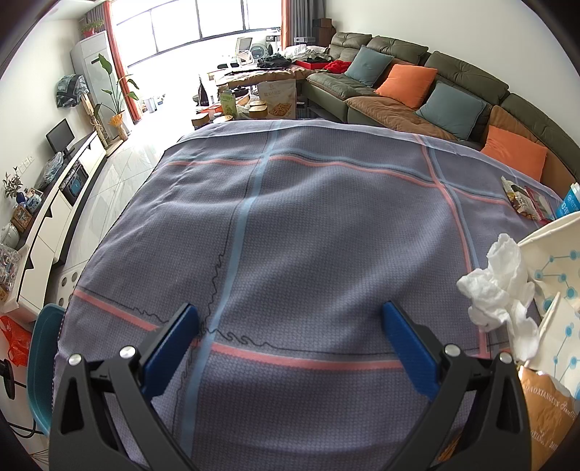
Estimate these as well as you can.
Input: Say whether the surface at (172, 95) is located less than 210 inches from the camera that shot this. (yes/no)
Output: Yes.
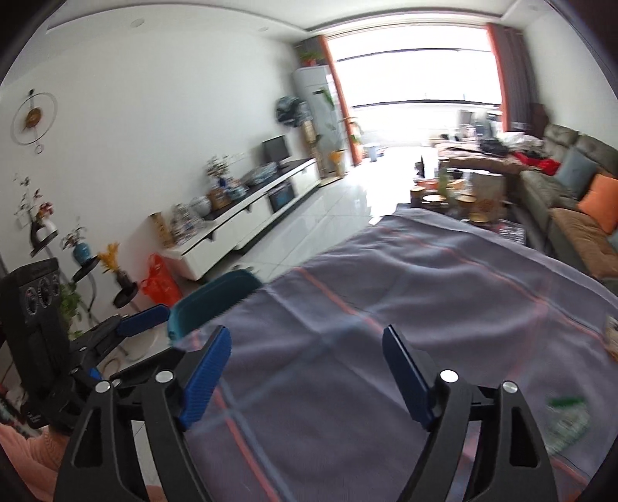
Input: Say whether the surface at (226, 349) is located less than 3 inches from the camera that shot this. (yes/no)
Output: No.
